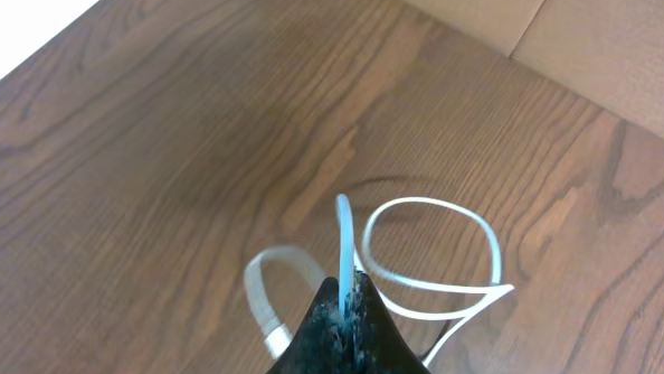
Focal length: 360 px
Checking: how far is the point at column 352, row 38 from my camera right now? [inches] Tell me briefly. The camera is separated from the point at column 352, row 38 by 15.2 in.
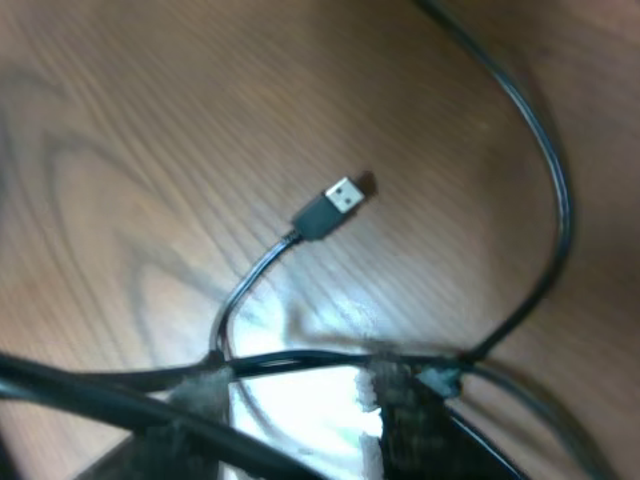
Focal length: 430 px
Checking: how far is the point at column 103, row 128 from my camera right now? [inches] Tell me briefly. The camera is separated from the point at column 103, row 128 by 10.2 in.
